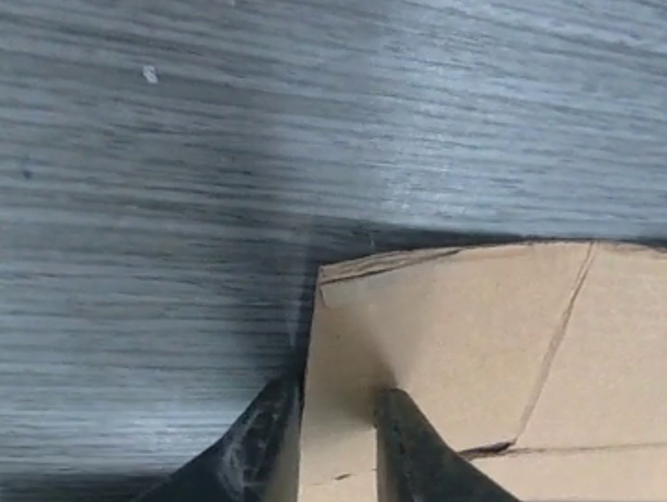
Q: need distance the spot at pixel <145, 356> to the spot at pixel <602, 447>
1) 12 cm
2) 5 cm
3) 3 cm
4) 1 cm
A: 1
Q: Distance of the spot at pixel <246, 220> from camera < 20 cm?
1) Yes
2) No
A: 1
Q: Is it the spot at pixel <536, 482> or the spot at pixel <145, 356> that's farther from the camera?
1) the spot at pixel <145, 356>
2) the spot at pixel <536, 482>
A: 2
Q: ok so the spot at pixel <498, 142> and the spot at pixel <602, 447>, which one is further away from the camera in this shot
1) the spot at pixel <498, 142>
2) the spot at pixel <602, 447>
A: 2
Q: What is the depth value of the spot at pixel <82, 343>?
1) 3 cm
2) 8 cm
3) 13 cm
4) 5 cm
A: 3
